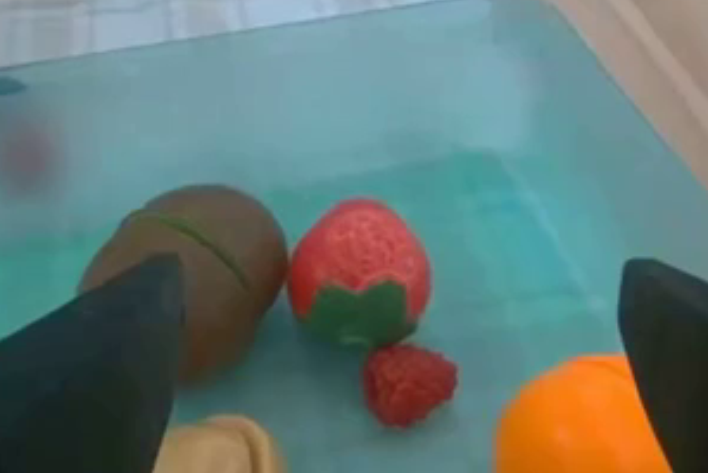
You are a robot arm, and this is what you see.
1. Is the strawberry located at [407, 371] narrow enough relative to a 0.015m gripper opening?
nope
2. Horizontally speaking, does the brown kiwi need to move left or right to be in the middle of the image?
right
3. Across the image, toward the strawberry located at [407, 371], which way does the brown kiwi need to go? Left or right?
right
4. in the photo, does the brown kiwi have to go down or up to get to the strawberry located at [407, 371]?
down
